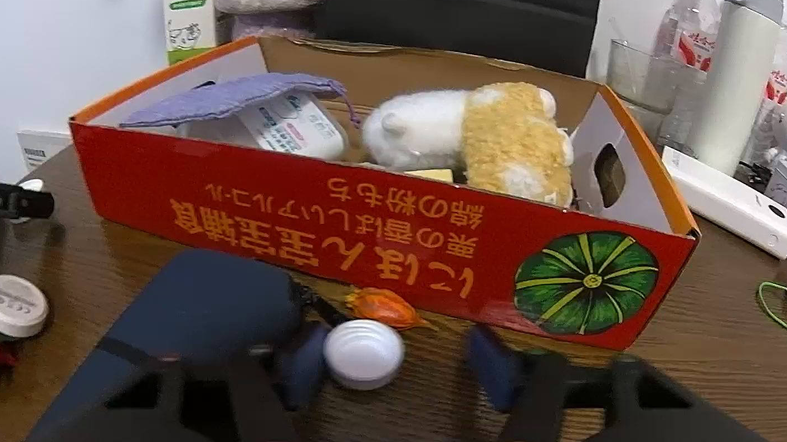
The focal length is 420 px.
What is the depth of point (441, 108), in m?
0.236
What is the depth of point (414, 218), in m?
0.155
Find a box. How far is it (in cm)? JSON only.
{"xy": [588, 275], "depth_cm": 15.0}
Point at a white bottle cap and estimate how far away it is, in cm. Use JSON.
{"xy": [362, 353], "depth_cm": 12.6}
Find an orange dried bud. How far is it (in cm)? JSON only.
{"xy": [381, 305], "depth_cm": 17.3}
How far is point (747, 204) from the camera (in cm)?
25.9
